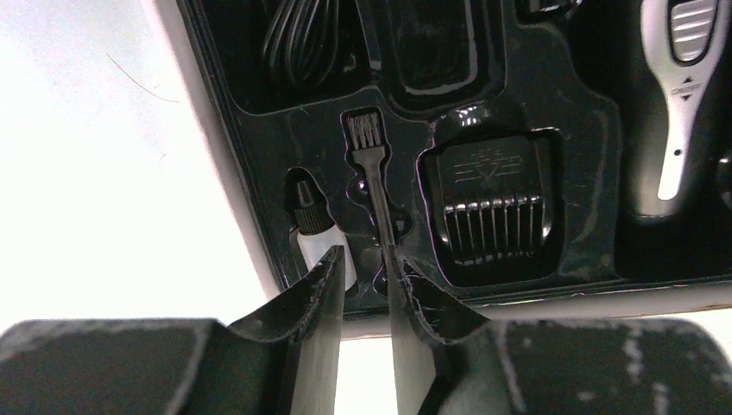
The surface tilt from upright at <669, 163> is 75°.
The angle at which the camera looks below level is 67°.
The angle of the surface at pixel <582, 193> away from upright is 88°.
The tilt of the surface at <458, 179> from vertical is 85°.
